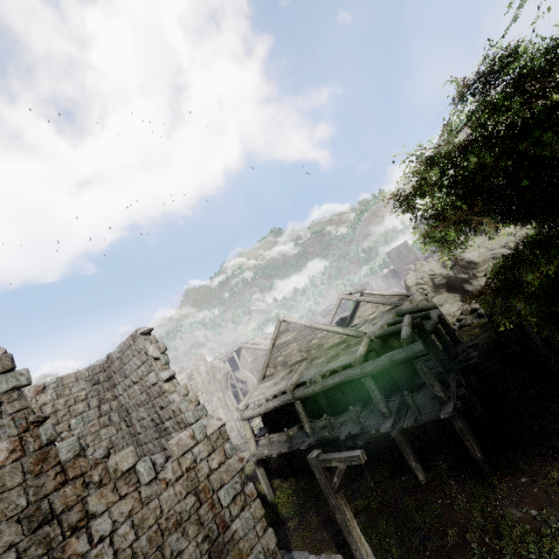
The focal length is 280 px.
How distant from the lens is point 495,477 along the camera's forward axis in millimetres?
9484

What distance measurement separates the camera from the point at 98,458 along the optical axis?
5961 millimetres

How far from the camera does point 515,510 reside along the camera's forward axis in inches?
319

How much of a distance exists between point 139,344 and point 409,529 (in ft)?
36.8

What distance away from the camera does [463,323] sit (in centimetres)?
2538

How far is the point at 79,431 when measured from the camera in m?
10.2

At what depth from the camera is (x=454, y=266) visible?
3133 cm

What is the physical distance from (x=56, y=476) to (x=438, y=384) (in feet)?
38.3

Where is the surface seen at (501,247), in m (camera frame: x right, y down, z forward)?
(21.86, -3.13, 27.48)

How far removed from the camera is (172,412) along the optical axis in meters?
9.09

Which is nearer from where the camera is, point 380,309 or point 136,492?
point 136,492

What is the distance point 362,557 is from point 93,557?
5523 millimetres

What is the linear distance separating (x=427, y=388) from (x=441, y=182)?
997cm

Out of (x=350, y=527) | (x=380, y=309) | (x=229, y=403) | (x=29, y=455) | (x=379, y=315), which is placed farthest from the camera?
(x=229, y=403)

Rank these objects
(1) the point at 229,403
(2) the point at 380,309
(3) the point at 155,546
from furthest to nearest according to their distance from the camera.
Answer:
(1) the point at 229,403 → (2) the point at 380,309 → (3) the point at 155,546

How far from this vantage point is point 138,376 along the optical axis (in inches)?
399

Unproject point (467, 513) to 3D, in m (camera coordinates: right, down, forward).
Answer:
(5.97, 7.41, 8.87)

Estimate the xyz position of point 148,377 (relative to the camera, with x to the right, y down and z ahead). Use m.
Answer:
(-4.58, 3.42, 9.73)

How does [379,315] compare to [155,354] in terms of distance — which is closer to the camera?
[155,354]

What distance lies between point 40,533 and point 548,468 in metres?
13.3

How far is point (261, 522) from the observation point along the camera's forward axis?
7.59 metres

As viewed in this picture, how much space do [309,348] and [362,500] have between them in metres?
7.32

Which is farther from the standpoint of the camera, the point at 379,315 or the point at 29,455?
the point at 379,315
